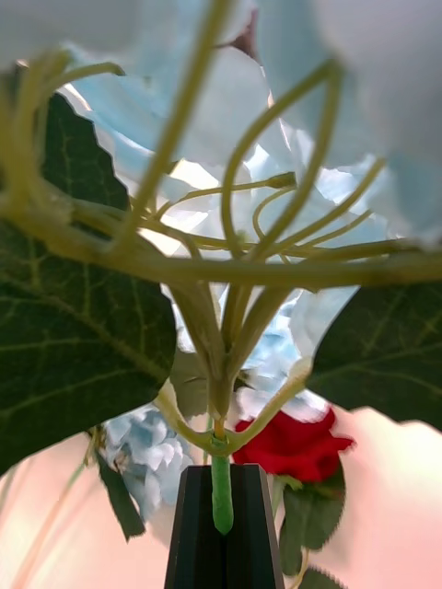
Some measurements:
Operator: I'm trying to figure out how much farther back pixel (55,505) is than pixel (304,426). Any idea in inches?
Robot: 3.8
Operator: Let me check the distance from pixel (135,560) to pixel (157,559). (in inches)
Robot: 0.9
Operator: What distance separates pixel (25,533) from pixel (304,426) in inches?
Robot: 13.4
Operator: Pixel (55,505) to pixel (417,450), how far in inches?
Robot: 14.3
